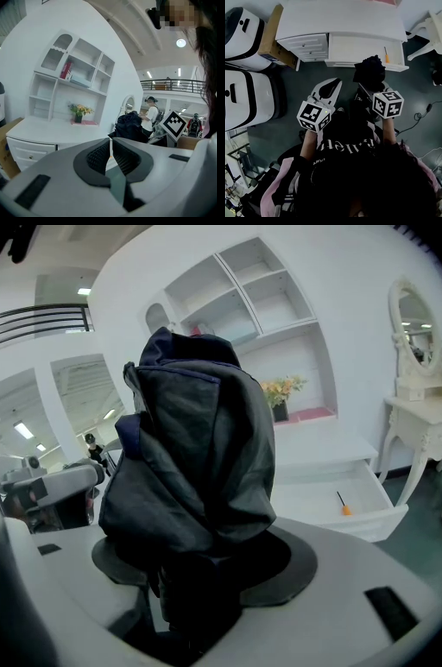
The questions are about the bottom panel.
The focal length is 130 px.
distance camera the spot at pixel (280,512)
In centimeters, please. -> 42.0 centimeters
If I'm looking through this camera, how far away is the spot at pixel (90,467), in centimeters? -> 9.7 centimeters
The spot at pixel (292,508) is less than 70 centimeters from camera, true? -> yes
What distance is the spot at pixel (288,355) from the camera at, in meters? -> 0.708 meters
